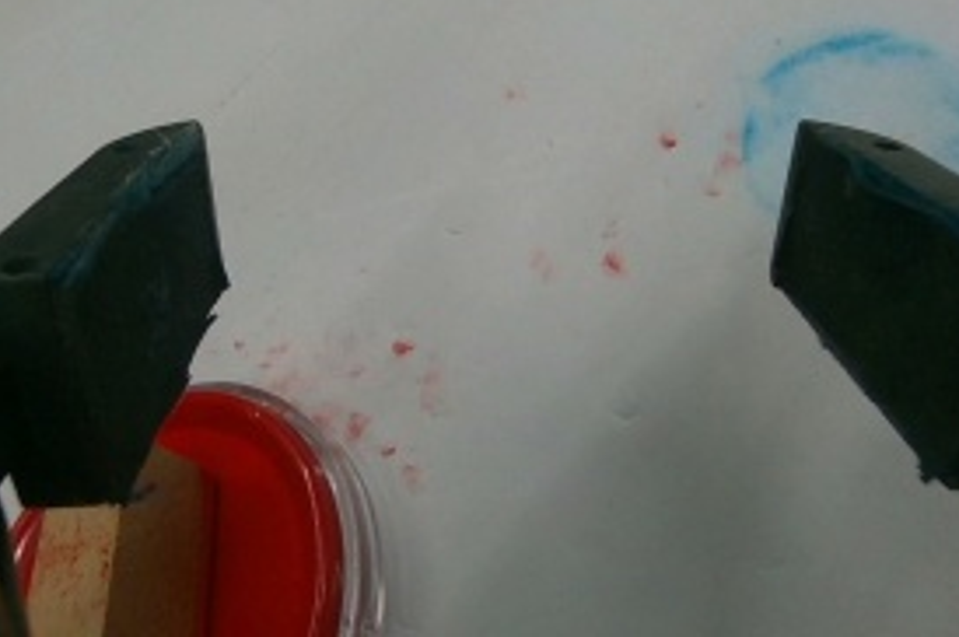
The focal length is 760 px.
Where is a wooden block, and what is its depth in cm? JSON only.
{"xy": [120, 579], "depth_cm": 11.3}
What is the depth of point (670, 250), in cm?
14.4
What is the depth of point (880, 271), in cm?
8.7
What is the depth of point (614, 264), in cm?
14.6
